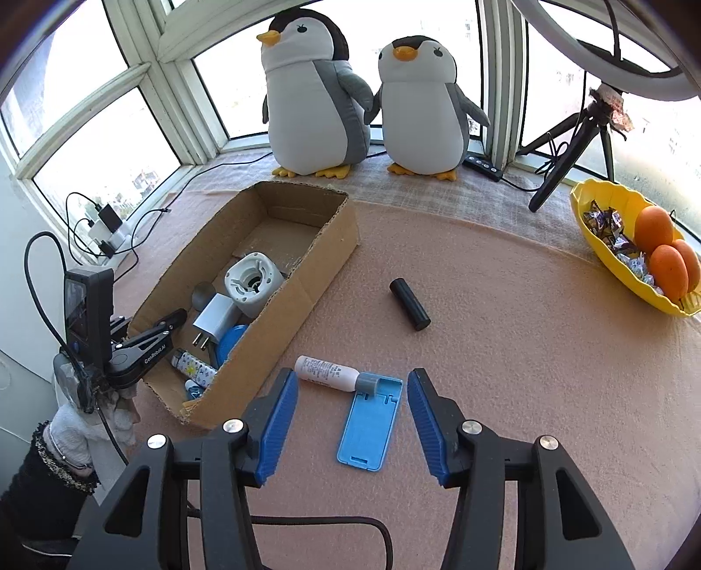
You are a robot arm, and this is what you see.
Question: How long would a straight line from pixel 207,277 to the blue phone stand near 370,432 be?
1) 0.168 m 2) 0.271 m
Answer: 2

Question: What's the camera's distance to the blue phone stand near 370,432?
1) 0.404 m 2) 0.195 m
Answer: 2

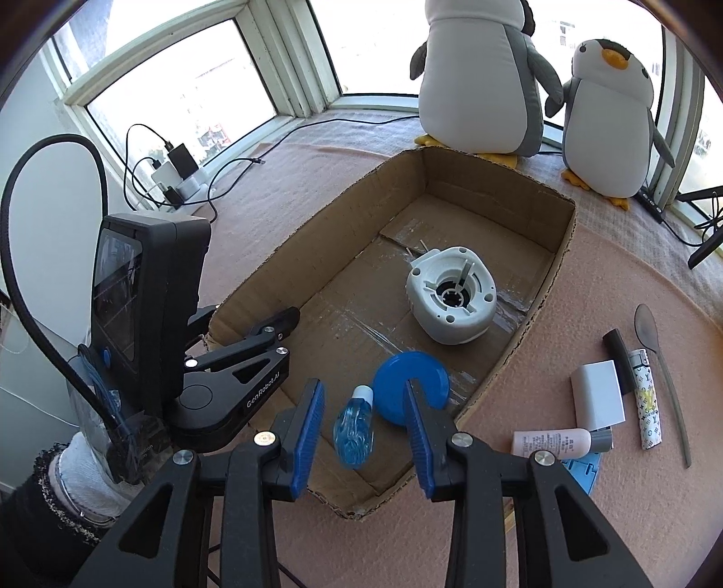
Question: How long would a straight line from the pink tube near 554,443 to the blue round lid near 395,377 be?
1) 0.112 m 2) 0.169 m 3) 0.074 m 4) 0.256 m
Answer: 1

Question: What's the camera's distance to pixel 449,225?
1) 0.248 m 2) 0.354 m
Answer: 1

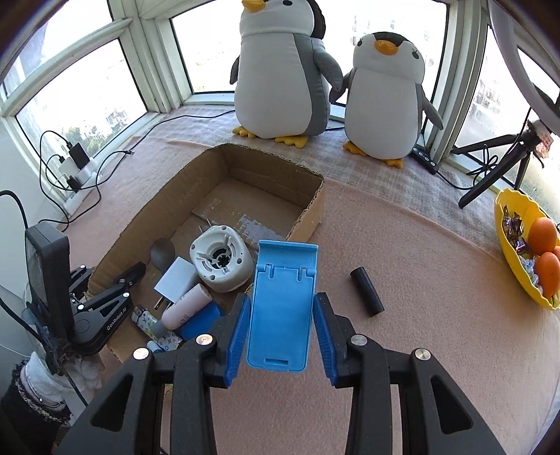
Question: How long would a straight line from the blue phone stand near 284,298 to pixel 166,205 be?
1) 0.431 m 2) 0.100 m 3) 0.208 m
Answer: 3

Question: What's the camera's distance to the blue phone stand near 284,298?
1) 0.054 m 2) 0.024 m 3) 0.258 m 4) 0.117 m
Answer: 4

